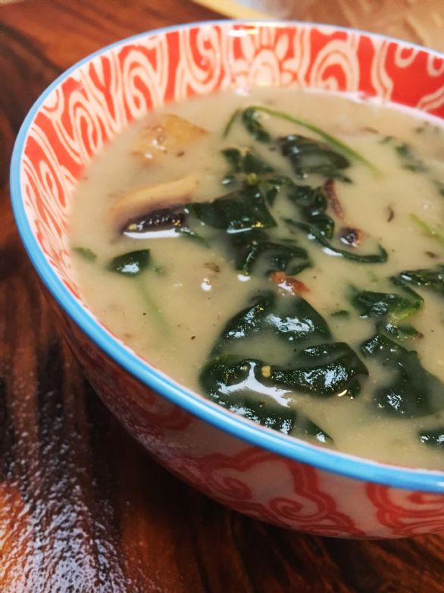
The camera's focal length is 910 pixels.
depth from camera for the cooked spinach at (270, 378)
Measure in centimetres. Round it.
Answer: 23
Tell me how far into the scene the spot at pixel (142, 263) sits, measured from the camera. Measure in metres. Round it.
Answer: 0.26
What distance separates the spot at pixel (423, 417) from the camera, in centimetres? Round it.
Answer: 23
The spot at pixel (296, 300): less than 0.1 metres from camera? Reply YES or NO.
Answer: NO
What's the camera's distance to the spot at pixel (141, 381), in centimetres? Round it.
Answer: 19
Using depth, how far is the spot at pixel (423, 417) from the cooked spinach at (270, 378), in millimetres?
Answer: 40
